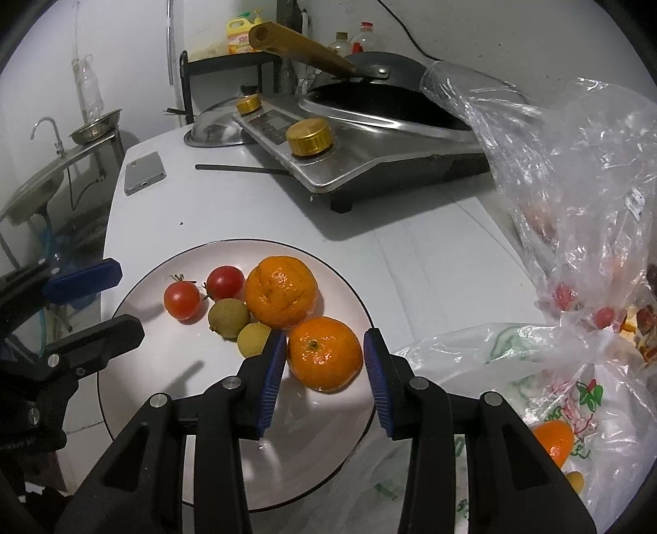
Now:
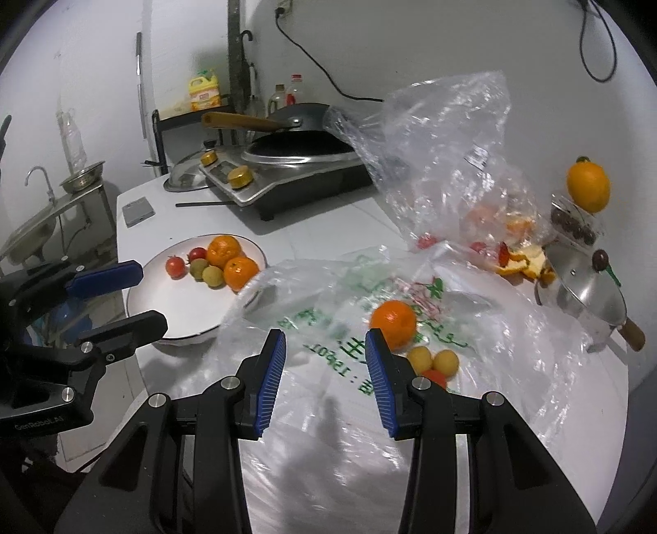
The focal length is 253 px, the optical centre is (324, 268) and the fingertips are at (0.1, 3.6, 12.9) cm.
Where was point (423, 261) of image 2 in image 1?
[588, 354]
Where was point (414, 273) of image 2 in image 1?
[575, 371]
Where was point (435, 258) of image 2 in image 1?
[598, 353]
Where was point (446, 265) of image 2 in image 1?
[609, 366]
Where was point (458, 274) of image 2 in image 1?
[618, 383]
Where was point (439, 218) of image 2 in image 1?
[588, 272]
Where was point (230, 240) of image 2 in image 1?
[297, 273]
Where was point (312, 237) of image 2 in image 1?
[420, 259]
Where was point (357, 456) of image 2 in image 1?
out of view
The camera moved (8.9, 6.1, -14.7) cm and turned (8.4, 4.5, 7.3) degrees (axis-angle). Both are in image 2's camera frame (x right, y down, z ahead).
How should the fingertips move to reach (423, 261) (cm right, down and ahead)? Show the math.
In image 1: (588, 354)
Lens distortion: too large to triangulate
Depth by eye ≈ 25.2 cm
Right of the camera ≈ 10.4 cm
Down from the camera ≈ -0.8 cm
Offset = (right, down, depth) − fingertips = (10.4, -0.8, 25.2) − (0.1, 3.6, 12.9) = (10.3, -4.4, 12.3) cm
If I closed now, would that point be between the fingertips? no
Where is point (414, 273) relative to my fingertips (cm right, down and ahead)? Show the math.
In image 1: (575, 371)
Lens distortion: too large to triangulate
Depth by eye ≈ 25.2 cm
Right of the camera ≈ 9.3 cm
Down from the camera ≈ 0.5 cm
Offset = (right, down, depth) − fingertips = (9.3, 0.5, 25.2) − (0.1, 3.6, 12.9) = (9.2, -3.1, 12.3) cm
If I closed now, would that point be between the fingertips? no
